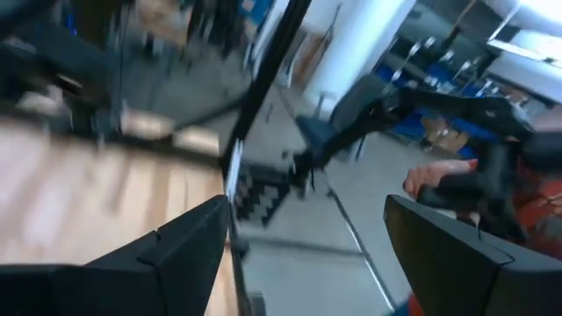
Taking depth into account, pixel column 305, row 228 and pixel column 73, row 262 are 207 centimetres apart.
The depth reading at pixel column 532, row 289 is 5 centimetres.
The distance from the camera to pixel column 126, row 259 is 6 centimetres.
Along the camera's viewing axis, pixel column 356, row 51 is 376 centimetres out.
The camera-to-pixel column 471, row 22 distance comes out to 400 centimetres.
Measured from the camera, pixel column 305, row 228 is 242 centimetres away.
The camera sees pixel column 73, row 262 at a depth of 46 centimetres.
